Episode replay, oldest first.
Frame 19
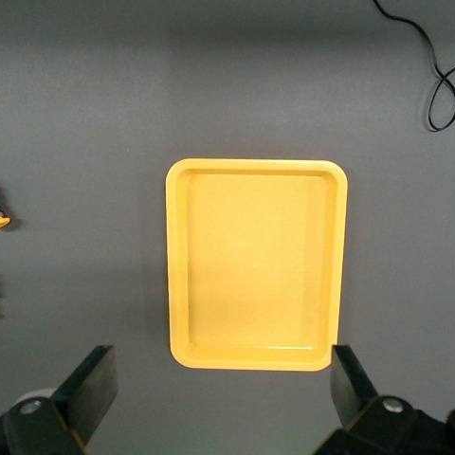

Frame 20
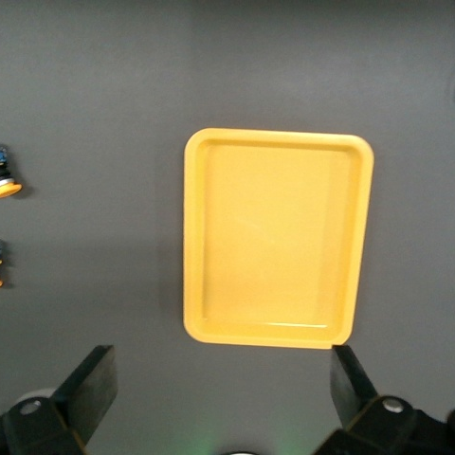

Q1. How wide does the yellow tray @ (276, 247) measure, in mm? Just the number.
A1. 266

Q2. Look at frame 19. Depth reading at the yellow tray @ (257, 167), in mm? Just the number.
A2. 531

